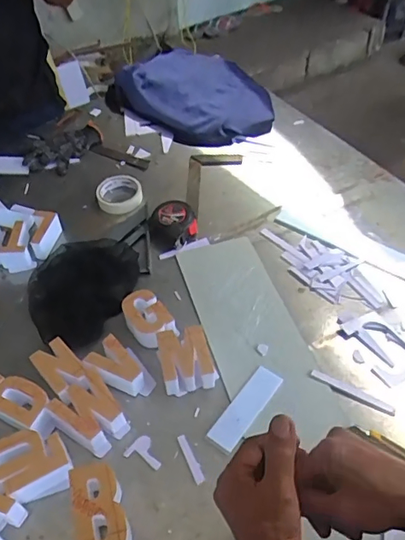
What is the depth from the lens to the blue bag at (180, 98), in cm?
120.2
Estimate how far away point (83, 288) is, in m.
0.837
